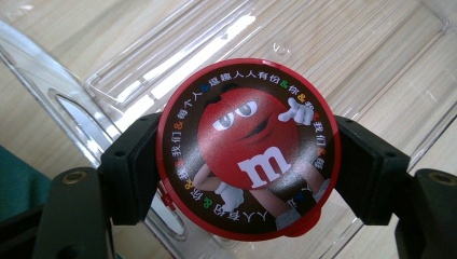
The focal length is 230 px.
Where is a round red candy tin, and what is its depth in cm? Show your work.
Position in the image: (248, 146)
Edges: (156, 149), (340, 149)
Span in the image = 340 - 156 = 184 px
Real span ≈ 5.5 cm
Depth = focal length × real span / span in the image = 230 × 5.5 / 184 = 6.9 cm
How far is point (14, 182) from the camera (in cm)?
14.0
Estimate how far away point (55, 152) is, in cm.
15.4
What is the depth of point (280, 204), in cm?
6.6
